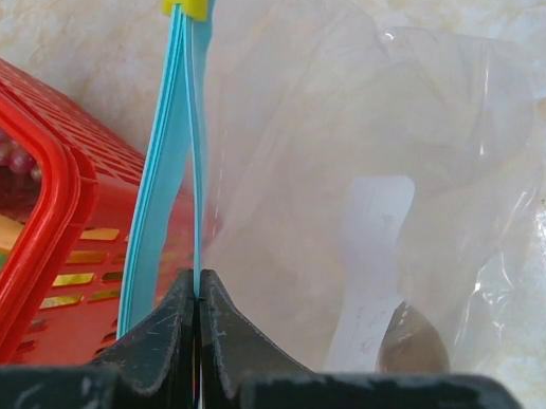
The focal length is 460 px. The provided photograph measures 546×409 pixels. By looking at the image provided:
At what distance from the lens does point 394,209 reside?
0.367 metres

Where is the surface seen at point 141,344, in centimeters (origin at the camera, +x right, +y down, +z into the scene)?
(-2.5, 2.6, 8.3)

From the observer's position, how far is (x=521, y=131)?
1.130 ft

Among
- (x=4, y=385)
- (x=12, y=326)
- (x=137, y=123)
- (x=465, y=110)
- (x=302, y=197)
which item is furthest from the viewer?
(x=137, y=123)

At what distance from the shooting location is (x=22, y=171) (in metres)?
0.337

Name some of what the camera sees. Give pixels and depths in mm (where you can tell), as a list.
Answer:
- zip-top bag [397,117]: 373 mm
- light-blue zipper [169,170]

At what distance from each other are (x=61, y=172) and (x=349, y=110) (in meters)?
0.264

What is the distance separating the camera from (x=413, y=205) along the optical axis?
14.29 inches

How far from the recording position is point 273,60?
0.412 meters

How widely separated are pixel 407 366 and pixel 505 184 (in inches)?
5.82

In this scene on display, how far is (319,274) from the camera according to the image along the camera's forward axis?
0.382 m

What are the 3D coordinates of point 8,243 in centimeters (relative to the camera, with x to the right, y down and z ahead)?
(-20.4, 3.0, 32.8)

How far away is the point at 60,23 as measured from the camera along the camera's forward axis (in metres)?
0.507

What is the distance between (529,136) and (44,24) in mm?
509

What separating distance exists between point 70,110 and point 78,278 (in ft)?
0.654

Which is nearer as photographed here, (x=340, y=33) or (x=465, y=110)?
(x=465, y=110)

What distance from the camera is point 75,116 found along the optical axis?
0.369 metres

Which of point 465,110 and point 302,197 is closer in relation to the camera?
point 465,110
